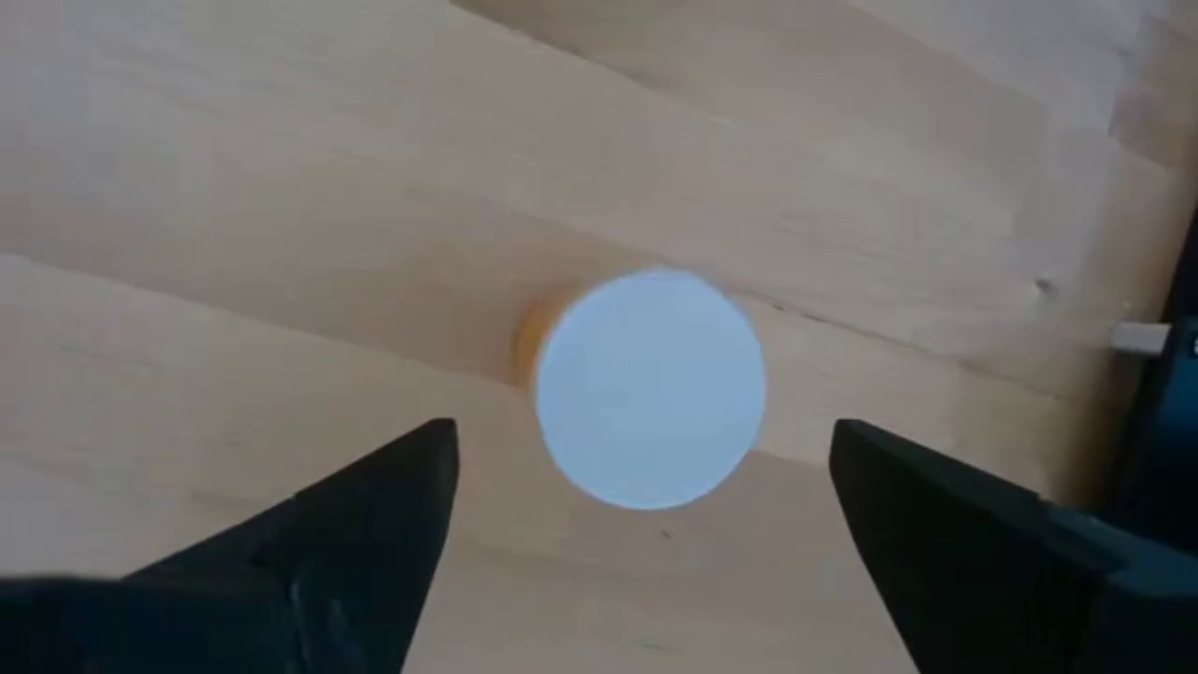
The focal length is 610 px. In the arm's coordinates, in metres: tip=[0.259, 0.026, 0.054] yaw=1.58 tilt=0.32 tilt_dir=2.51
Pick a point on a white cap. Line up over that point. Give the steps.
White cap: at (652, 390)
Where the gripper would land: (648, 430)
Error right in the picture: about 0.001 m
Error up in the picture: about 0.007 m
Picture right, in the arm's axes = (cos(yaw), sin(yaw)) = (cos(1.58), sin(1.58)) = (-0.009, 1.000)
Picture up, in the arm's axes = (-sin(yaw), cos(yaw)) = (-1.000, -0.009)
Move = error right * picture right + error up * picture up = 0.001 * (-0.009, 1.000) + 0.007 * (-1.000, -0.009) = (-0.007, 0.001) m
Goal = tip + move = (0.259, 0.026) + (-0.007, 0.001) = (0.252, 0.027) m
Distance to move = sqrt((-0.007)^2 + 0.001^2) = 0.007 m
Lined up before moving (within 0.02 m)? 0.007 < 0.02, so yes
